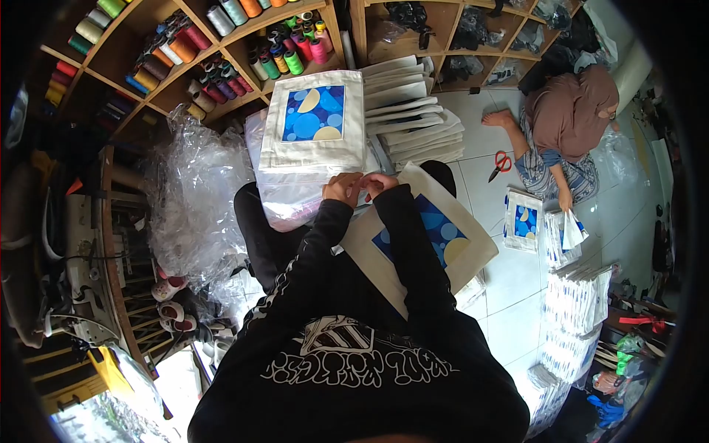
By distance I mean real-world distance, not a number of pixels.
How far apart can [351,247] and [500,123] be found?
3.550 ft

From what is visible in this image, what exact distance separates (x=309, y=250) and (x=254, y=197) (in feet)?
0.745

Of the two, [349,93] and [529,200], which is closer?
[349,93]

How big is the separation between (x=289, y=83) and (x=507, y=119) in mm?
1118

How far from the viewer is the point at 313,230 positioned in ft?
1.421

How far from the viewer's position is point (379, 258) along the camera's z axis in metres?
0.464

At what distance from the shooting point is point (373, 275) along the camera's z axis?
45.3 centimetres

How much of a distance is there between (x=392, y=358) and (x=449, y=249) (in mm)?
271

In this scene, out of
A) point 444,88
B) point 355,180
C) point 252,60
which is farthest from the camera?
point 444,88

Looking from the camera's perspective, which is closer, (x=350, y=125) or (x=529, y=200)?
(x=350, y=125)

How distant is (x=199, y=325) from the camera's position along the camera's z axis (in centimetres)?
94.4

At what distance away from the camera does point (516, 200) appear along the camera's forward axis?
0.882 meters

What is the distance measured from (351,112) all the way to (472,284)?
0.869 meters

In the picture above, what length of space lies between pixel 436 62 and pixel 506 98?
582mm

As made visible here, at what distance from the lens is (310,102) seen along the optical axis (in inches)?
20.39

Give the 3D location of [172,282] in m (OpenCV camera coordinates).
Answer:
(-0.802, 0.282, 0.831)

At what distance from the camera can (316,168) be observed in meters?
0.539

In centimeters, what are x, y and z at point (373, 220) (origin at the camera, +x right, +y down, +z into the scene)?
(7.0, -0.6, 50.1)

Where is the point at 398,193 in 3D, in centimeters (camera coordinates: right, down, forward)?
(11.6, -6.1, 45.4)

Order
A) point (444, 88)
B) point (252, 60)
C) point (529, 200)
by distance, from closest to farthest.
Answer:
point (252, 60) < point (529, 200) < point (444, 88)

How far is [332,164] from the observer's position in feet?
1.659

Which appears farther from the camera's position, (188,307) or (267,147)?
(188,307)

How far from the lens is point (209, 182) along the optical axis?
719 mm
